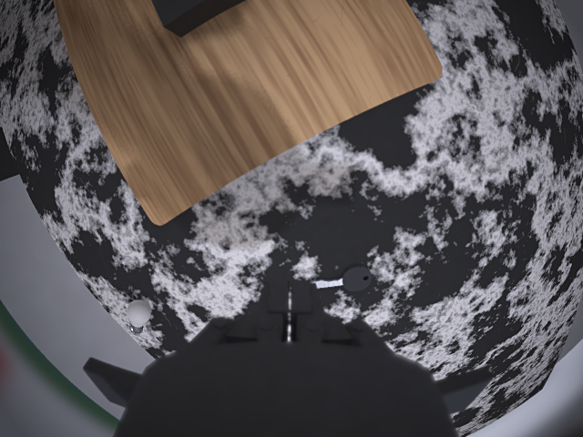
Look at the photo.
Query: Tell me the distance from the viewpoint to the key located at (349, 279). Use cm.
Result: ~17.0cm
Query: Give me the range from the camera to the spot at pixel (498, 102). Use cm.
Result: ~12.1cm
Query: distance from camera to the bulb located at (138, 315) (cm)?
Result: ~17.4cm
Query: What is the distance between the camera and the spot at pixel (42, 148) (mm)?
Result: ~142mm
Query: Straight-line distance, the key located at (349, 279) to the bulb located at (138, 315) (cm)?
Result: ~17.5cm
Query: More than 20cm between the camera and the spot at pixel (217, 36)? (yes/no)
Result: No
